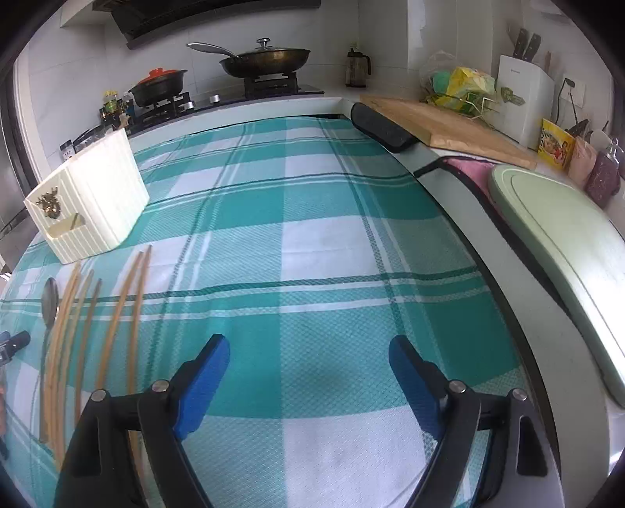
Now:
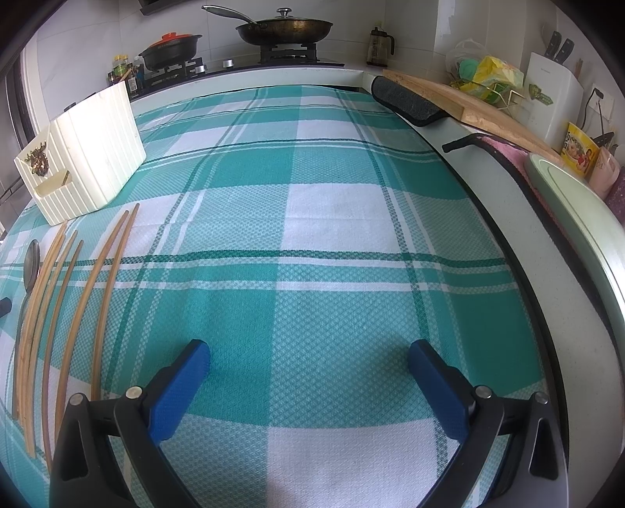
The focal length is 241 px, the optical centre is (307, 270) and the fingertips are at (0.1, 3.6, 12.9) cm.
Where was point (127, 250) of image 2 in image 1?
[147, 287]
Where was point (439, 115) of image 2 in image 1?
[411, 141]
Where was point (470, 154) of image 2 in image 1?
[438, 176]
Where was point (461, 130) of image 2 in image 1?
[431, 154]
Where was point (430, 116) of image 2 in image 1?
[403, 142]
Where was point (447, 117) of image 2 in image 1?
[418, 142]
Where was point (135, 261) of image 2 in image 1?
[156, 296]
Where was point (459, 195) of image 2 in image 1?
[433, 214]
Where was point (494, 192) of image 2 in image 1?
[462, 209]
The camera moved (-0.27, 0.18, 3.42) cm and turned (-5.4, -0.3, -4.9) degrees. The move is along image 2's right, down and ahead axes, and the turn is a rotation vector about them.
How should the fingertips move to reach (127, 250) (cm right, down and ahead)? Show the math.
In image 1: (147, 287)
Lens distortion: too large to triangulate
Estimated depth ≈ 15.0 cm
Right of the camera ≈ -14.2 cm
Down from the camera ≈ -1.6 cm
Offset = (right, down, depth) - fingertips = (-14.2, -1.6, 15.0) - (0.1, 3.6, 12.9) = (-14.3, -5.2, 2.1) cm
If I closed now, would that point be between the fingertips? no
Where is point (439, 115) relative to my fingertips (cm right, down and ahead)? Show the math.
In image 1: (411, 141)
Lens distortion: too large to triangulate
Estimated depth ≈ 19.0 cm
Right of the camera ≈ 14.2 cm
Down from the camera ≈ -16.8 cm
Offset = (right, down, depth) - fingertips = (14.2, -16.8, 19.0) - (0.1, 3.6, 12.9) = (14.1, -20.4, 6.1) cm
If I closed now, would that point be between the fingertips? no
